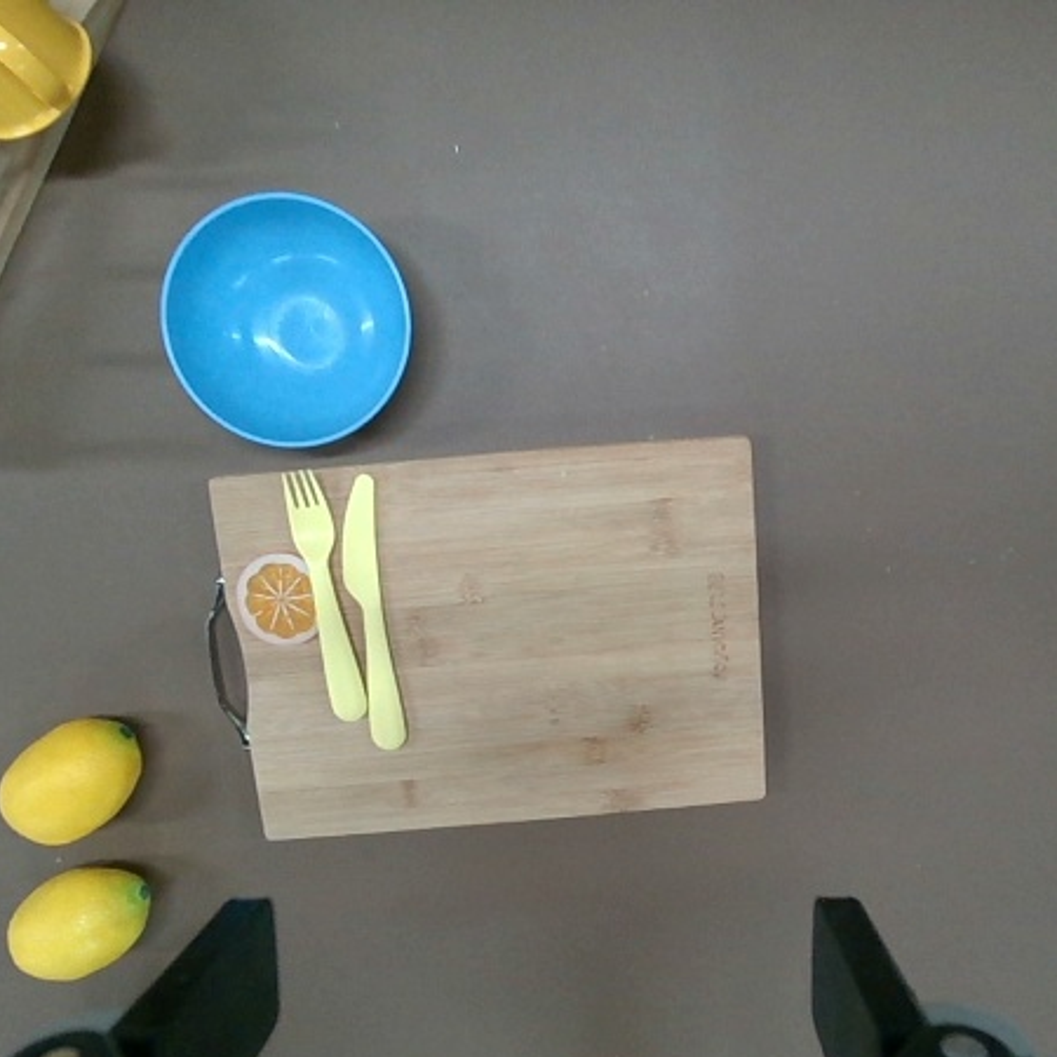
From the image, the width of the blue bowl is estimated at 13.7 cm.
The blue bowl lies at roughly 53.5 cm from the camera.
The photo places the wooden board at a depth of 57.2 cm.
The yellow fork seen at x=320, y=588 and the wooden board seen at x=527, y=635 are 12.9 cm apart.
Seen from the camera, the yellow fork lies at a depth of 55.5 cm.
